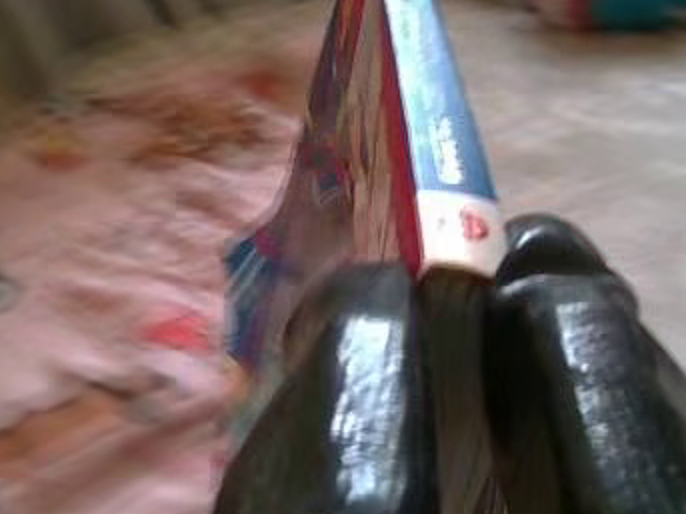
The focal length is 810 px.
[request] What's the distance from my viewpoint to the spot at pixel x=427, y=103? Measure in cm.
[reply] 10.9
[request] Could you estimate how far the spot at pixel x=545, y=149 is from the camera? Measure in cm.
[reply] 81.7
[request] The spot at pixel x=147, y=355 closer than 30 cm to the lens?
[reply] no
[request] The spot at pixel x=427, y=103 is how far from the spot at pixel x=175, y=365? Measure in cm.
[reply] 54.6
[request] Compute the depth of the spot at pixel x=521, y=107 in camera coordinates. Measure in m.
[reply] 0.900
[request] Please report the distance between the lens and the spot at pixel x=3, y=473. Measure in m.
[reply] 0.591
